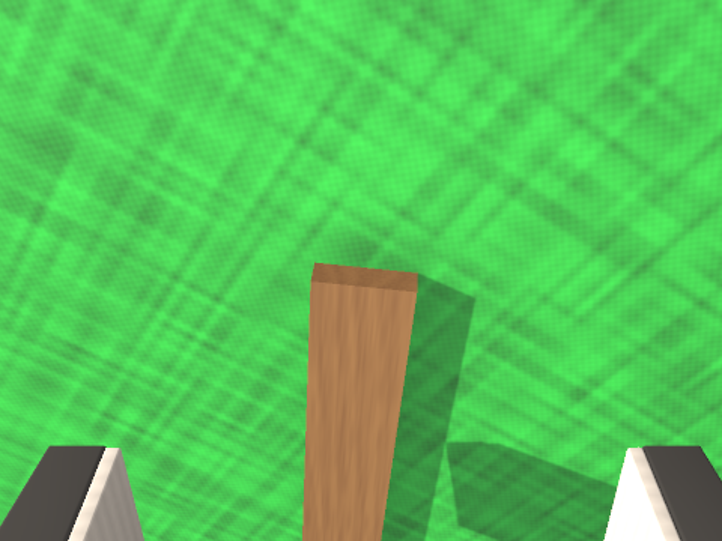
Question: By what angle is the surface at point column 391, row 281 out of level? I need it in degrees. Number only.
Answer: 89

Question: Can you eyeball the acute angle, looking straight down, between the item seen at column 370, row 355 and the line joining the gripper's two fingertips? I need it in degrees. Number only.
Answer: 86

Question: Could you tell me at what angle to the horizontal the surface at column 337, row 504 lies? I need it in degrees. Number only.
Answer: 0

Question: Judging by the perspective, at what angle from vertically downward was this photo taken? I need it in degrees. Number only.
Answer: 38

